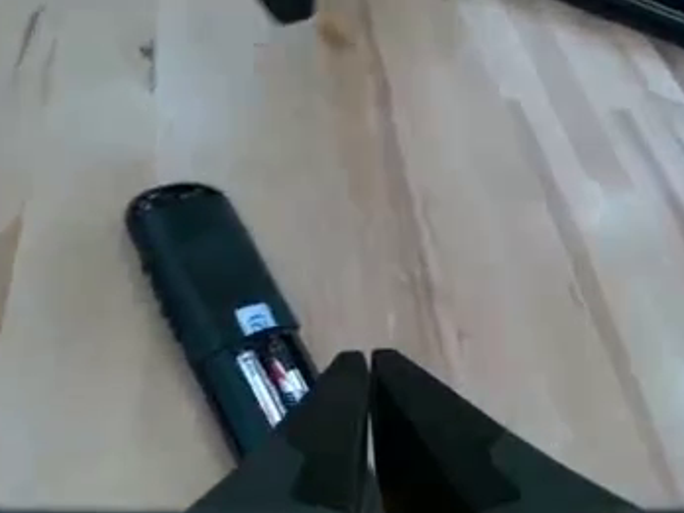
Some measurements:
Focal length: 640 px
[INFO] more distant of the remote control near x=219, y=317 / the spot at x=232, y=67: the spot at x=232, y=67
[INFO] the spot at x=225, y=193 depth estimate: 263 millimeters
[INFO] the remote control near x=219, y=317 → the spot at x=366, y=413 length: 129 millimeters
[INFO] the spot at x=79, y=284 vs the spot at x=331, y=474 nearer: the spot at x=331, y=474
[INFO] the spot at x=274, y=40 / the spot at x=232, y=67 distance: 40 millimeters
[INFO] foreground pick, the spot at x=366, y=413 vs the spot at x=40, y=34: the spot at x=366, y=413
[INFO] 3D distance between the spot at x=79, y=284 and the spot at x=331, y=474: 171 millimeters
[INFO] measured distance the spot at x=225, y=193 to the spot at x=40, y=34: 108 millimeters
